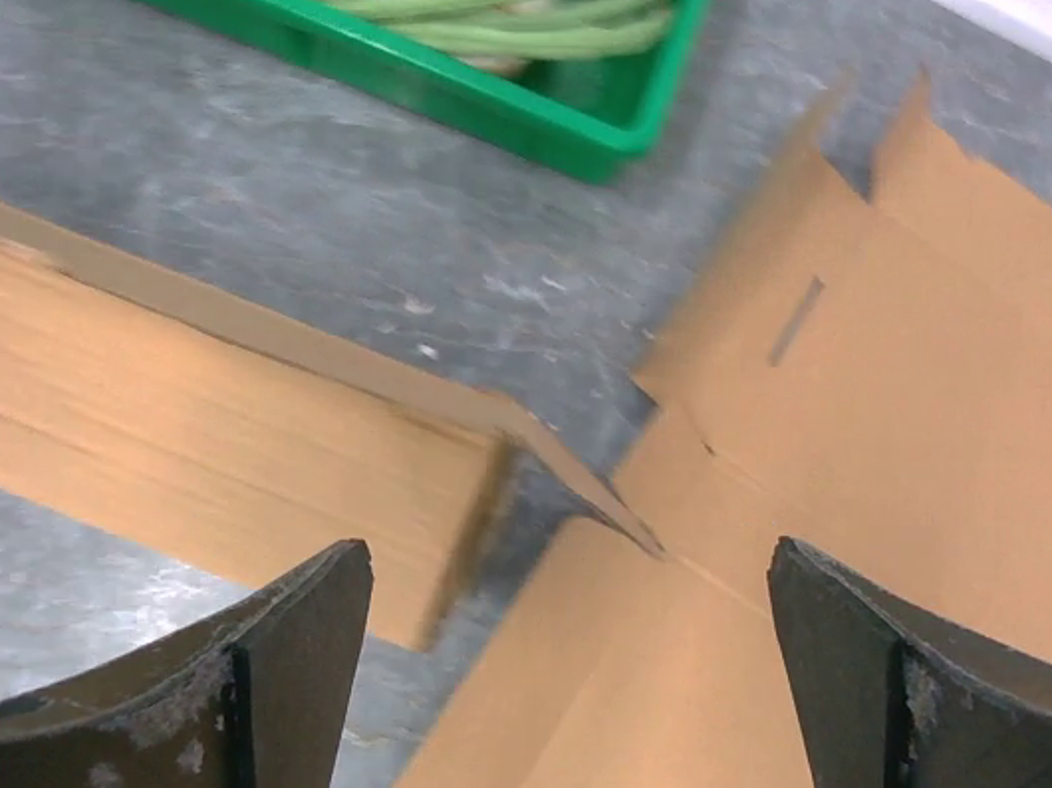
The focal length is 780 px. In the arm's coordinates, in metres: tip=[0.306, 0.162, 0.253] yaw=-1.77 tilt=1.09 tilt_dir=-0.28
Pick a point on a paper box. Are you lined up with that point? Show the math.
Paper box: pixel (914, 378)
Going straight down, the gripper lands at: (499, 600)
Gap right in the picture: about 0.234 m
Gap up in the picture: about 0.122 m
Picture right, in the arm's axes = (cos(yaw), sin(yaw)) = (cos(-1.77), sin(-1.77)) = (-0.198, -0.980)
Picture up, in the arm's axes = (-sin(yaw), cos(yaw)) = (0.980, -0.198)
Move = gap right * picture right + gap up * picture up = 0.234 * (-0.198, -0.980) + 0.122 * (0.980, -0.198) = (0.073, -0.253) m
Goal = tip + move = (0.306, 0.162) + (0.073, -0.253) = (0.379, -0.091) m
Distance to move = sqrt(0.073^2 + (-0.253)^2) = 0.263 m
Lined up (within 0.02 m)? 0.263 >= 0.02, so no
